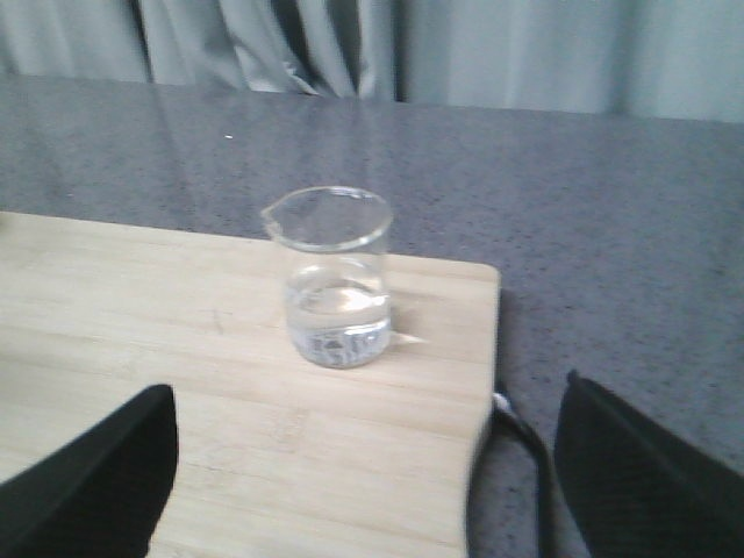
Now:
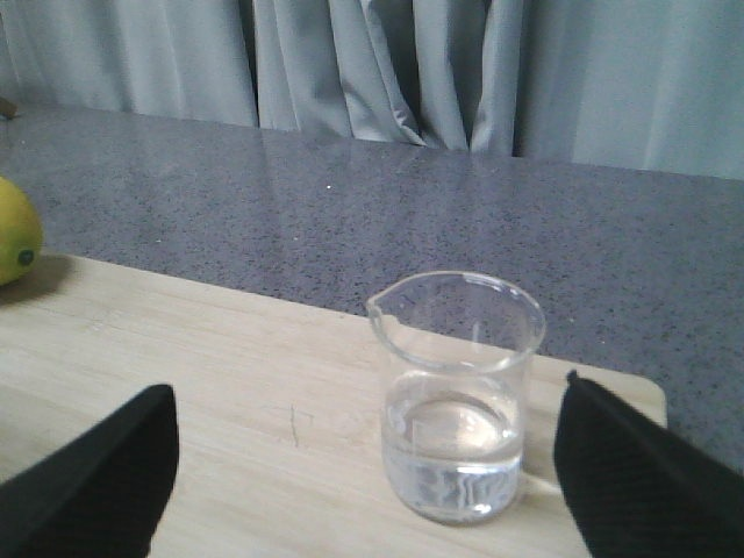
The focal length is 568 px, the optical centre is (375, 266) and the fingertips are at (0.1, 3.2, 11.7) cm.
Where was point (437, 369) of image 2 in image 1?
[317, 255]
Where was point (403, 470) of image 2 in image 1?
[305, 335]
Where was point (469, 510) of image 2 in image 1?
[354, 357]
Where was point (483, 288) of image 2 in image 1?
[346, 197]
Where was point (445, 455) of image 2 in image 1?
[333, 319]
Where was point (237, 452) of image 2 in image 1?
[173, 343]
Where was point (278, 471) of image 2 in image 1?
[208, 351]
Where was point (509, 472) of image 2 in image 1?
[380, 330]
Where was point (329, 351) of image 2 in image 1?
[241, 268]
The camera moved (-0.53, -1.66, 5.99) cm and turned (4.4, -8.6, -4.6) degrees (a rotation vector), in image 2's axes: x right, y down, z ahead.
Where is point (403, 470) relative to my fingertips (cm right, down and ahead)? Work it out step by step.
Match in image 1: (305, 335)
Lens distortion: small
With the camera's turn undone = (305, 335) rotated by (-4.4, 8.6, 4.6) degrees = (383, 377)
Parallax in y = 377 - 470 = -93 px
Pixels from centre = 377 - 266 = 111 px
Depth = (focal length × move down - pixels from centre × move ahead) / parallax = (568 × (-1.66) - 111 × 5.99) / (-93) = (-942.88 - 664.89) / (-93) = -1607.77 / (-93) = 17.3 cm
Right of the camera = (x - centre x) × depth / focal length = (403 - 375) × 17.3 / 568 = 0.9 cm
Down from the camera = (y - centre y) × depth / focal length = (470 - 266) × 17.3 / 568 = 6.2 cm
From the fingertips = (right, down, depth) - fingertips = (0.9, 6.2, 17.3) - (0.1, 3.2, 11.7) = (0.8, 3.0, 5.6) cm
Would closing now pinch that exact spot? no
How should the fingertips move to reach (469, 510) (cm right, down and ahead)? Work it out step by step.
Match in image 1: (354, 357)
Lens distortion: small
With the camera's turn undone = (354, 357) rotated by (-4.4, 8.6, 4.6) degrees = (431, 404)
Parallax in y = 404 - 510 = -106 px
Pixels from centre = 404 - 266 = 138 px
Depth = (focal length × move down - pixels from centre × move ahead) / parallax = (568 × (-1.66) - 138 × 5.99) / (-106) = (-942.88 - 826.62) / (-106) = -1769.5 / (-106) = 16.7 cm
Right of the camera = (x - centre x) × depth / focal length = (469 - 375) × 16.7 / 568 = 2.8 cm
Down from the camera = (y - centre y) × depth / focal length = (510 - 266) × 16.7 / 568 = 7.2 cm
From the fingertips = (right, down, depth) - fingertips = (2.8, 7.2, 16.7) - (0.1, 3.2, 11.7) = (2.7, 4.0, 5.0) cm
Would closing now pinch that exact spot? no
